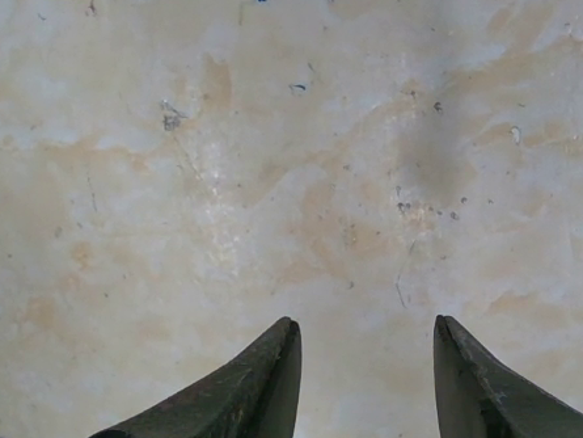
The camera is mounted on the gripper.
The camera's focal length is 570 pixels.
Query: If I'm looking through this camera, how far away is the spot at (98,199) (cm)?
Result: 27.3
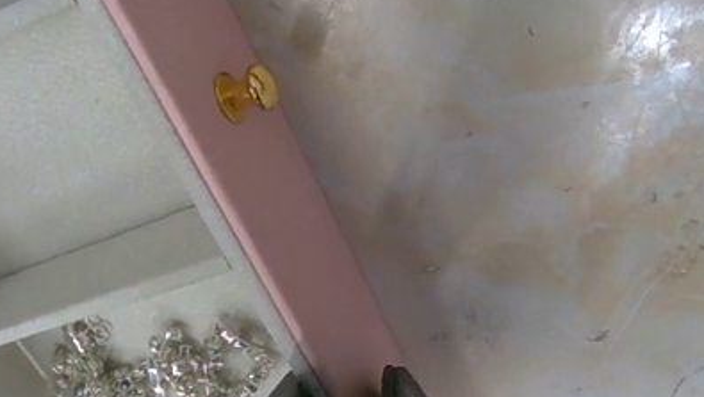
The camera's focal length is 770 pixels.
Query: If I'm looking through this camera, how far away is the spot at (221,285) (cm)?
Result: 16.4
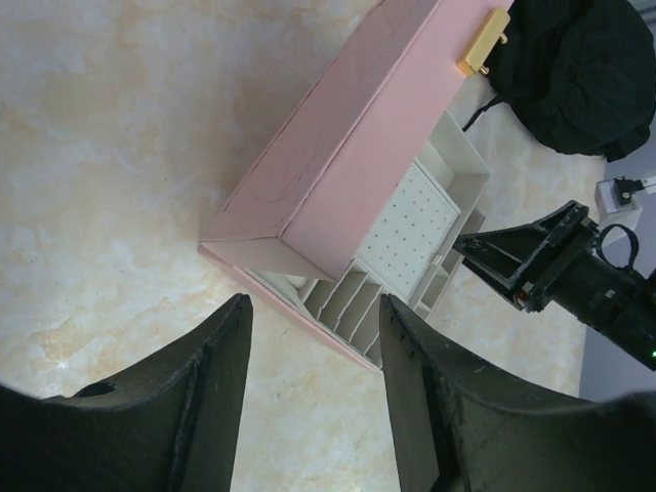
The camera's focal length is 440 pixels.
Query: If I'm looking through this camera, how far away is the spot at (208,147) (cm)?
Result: 36.9
